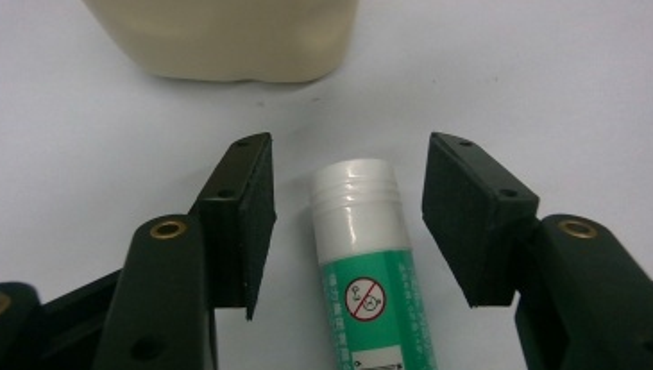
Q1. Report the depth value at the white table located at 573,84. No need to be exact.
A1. The distance between the lens and the white table located at 573,84 is 15cm.

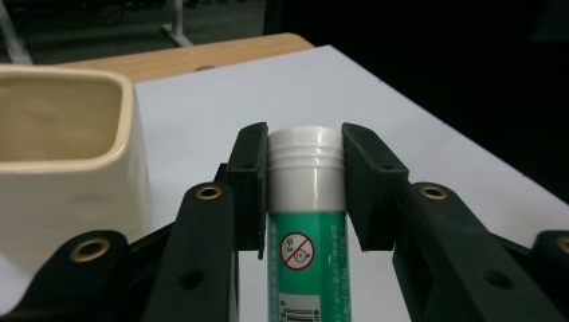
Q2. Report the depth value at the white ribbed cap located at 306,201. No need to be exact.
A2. The distance between the lens and the white ribbed cap located at 306,201 is 9cm.

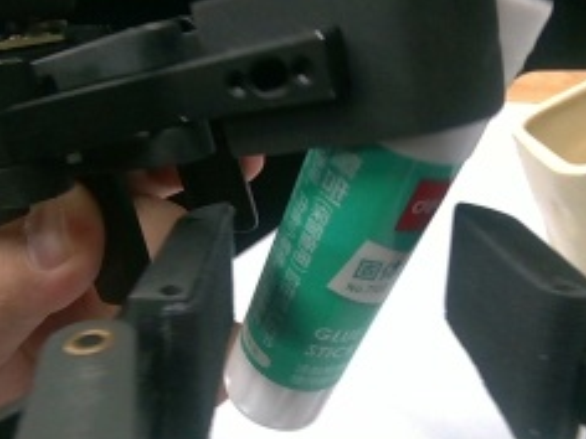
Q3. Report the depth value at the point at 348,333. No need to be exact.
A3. The distance between the lens and the point at 348,333 is 11cm.

